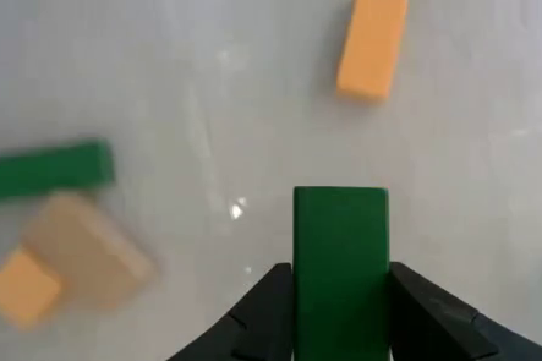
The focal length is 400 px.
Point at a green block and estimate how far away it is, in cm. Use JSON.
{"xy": [340, 214], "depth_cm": 9.8}
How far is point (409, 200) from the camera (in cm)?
23.5
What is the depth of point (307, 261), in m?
0.096
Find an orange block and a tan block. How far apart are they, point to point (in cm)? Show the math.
Orange block: at (370, 55), depth ≈ 21.9 cm
Tan block: at (74, 238), depth ≈ 19.5 cm
Difference in the image plane ≈ 18.0 cm
Depth difference = 21.9 − 19.5 = 2.4 cm
Straight-line distance = √(difference in the image plane² + depth difference²) = √(18.0² + 2.4²) = 18.2 cm
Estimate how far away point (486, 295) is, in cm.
23.7
